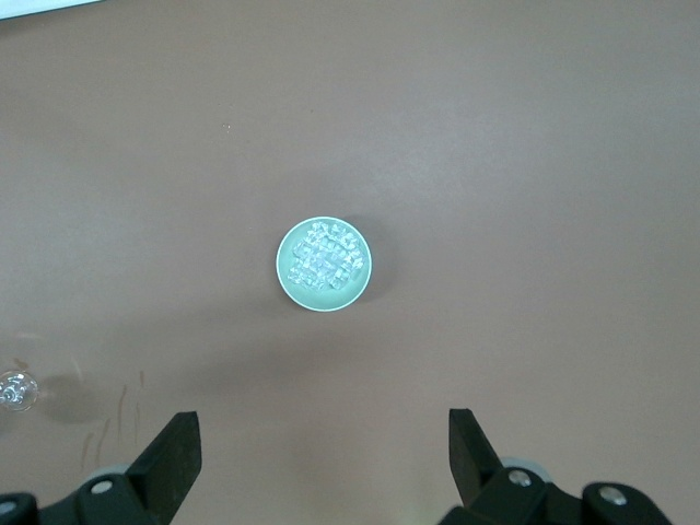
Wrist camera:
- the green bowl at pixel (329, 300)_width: 13.5 cm.
